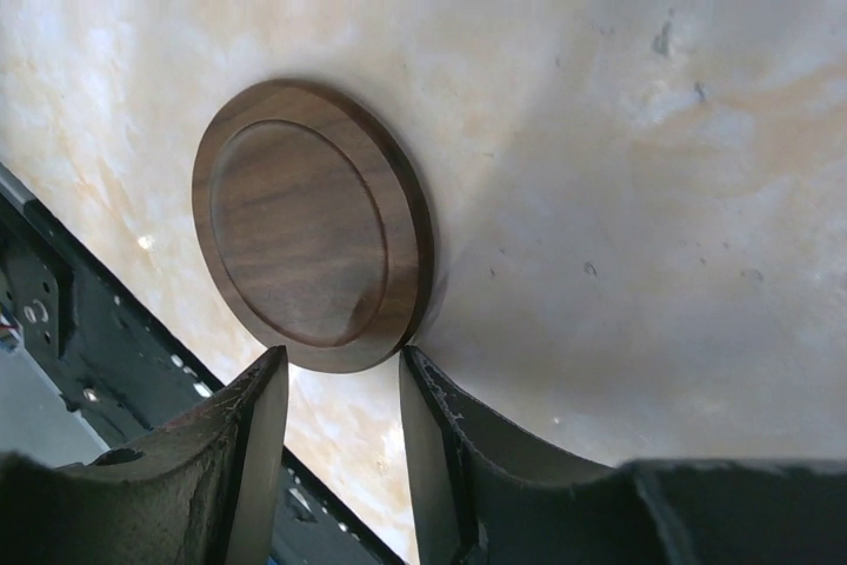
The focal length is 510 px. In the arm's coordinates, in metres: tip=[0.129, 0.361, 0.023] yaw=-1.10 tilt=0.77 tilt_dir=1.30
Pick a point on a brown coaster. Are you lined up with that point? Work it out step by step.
Brown coaster: pixel (307, 197)
Going straight down, the gripper lands at: (353, 350)
Offset right in the picture ≈ -0.014 m
Offset up in the picture ≈ 0.044 m
Picture right, in the arm's axes = (cos(yaw), sin(yaw)) = (cos(-1.10), sin(-1.10)) = (0.454, -0.891)
Picture up, in the arm's axes = (-sin(yaw), cos(yaw)) = (0.891, 0.454)
Move = offset right × picture right + offset up × picture up = -0.014 × (0.454, -0.891) + 0.044 × (0.891, 0.454) = (0.033, 0.032) m
Target = tip + move = (0.129, 0.361) + (0.033, 0.032) = (0.162, 0.393) m
Length of the move = √(0.033² + 0.032²) = 0.046 m
Lined up (within 0.02 m)? 0.046 ≥ 0.02, so no
